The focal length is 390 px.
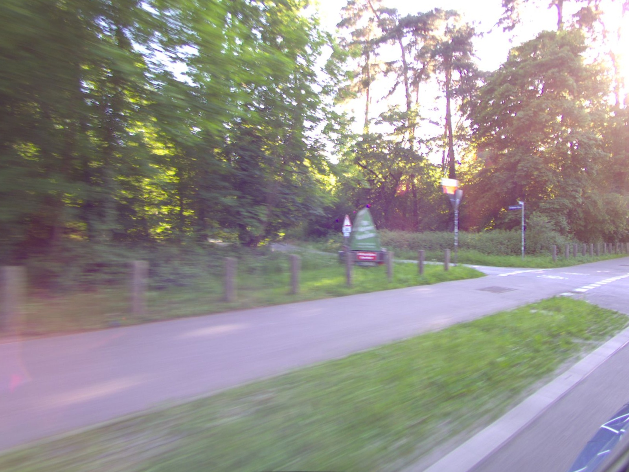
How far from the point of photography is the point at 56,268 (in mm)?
7135

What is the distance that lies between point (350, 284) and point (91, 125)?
6.31 meters

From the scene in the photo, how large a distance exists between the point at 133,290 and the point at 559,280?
1234 cm

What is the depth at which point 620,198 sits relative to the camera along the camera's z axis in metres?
26.3

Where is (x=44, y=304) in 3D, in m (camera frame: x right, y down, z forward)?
(-4.34, 1.06, 6.13)

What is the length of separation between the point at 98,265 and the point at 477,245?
63.6ft

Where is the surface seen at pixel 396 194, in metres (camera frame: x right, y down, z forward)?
(8.38, -4.07, 40.40)

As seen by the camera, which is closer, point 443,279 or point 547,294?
point 547,294

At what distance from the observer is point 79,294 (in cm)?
672

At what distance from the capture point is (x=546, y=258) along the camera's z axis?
19249mm

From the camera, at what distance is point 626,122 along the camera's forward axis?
106 feet

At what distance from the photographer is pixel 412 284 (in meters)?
10.5

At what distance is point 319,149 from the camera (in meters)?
12.7

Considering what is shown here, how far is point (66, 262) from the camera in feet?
22.7

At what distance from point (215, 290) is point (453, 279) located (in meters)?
7.28

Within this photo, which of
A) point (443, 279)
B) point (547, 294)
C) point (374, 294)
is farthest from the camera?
point (443, 279)

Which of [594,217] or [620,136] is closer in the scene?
[594,217]

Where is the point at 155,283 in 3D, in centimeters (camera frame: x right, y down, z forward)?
(-307, 87, 739)

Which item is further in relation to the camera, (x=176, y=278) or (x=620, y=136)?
(x=620, y=136)

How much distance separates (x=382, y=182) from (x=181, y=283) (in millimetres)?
30466

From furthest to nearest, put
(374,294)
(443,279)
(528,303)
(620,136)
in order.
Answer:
1. (620,136)
2. (443,279)
3. (374,294)
4. (528,303)

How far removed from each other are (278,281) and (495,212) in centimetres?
3240

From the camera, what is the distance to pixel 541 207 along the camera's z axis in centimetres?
2529
